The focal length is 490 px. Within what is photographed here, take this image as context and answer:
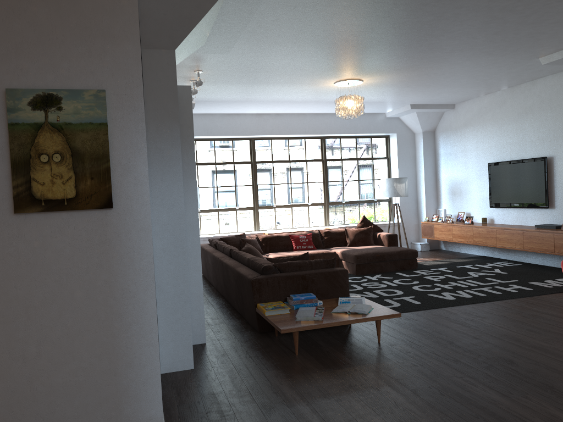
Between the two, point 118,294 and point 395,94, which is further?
point 395,94

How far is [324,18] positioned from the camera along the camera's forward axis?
4.57 m

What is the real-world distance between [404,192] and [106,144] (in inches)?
323

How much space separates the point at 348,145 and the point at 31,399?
9008mm

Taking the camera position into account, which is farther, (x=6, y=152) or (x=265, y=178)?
(x=265, y=178)

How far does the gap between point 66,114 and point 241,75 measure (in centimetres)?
437

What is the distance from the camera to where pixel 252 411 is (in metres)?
3.08

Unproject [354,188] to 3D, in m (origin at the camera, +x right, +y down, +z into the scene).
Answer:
(1.61, -0.50, 10.70)

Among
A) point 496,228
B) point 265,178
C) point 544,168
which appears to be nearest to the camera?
point 544,168

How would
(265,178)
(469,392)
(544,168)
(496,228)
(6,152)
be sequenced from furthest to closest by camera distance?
(265,178) → (496,228) → (544,168) → (469,392) → (6,152)

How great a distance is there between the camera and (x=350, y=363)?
12.7 ft

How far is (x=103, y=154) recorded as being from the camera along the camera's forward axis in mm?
2463

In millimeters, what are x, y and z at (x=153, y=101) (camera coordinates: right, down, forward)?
(-998, -853, 3791)

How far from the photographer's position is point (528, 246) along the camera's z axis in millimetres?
7580

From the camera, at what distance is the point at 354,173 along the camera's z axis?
35.1 ft

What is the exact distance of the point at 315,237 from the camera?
901 centimetres

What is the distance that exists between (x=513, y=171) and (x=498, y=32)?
3.66 metres

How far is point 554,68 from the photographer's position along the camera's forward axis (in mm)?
7141

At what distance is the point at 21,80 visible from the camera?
238 centimetres

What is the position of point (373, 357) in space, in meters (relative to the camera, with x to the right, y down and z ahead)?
(0.74, 1.19, 3.97)

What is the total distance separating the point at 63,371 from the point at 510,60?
6437 mm

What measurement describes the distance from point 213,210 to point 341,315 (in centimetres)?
588

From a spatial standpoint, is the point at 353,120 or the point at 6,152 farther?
the point at 353,120
